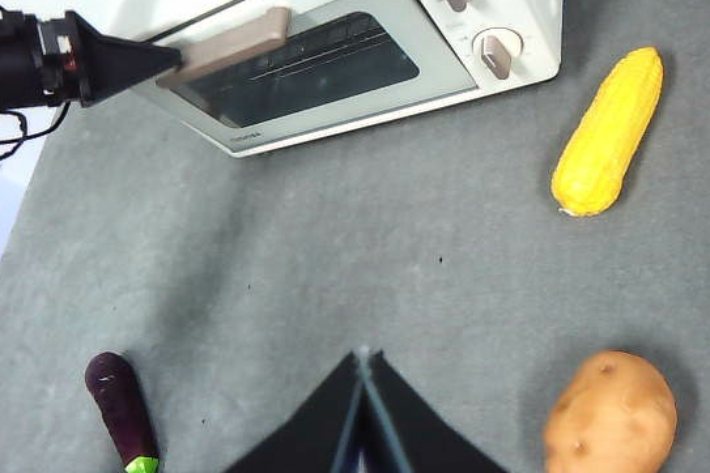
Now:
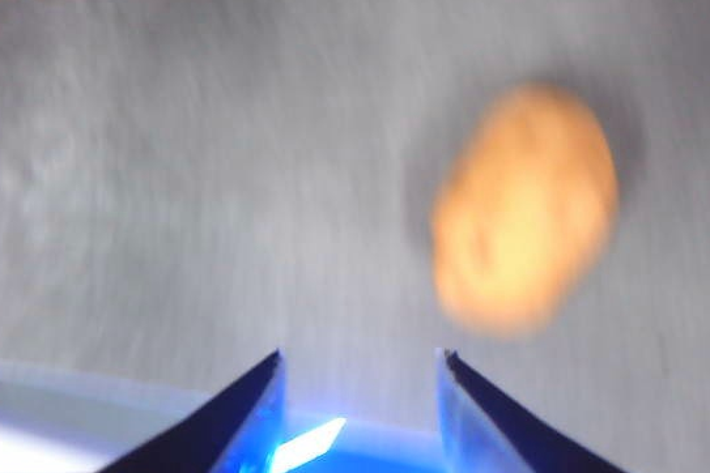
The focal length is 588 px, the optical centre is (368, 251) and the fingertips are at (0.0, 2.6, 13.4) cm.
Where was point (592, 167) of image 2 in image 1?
[660, 403]
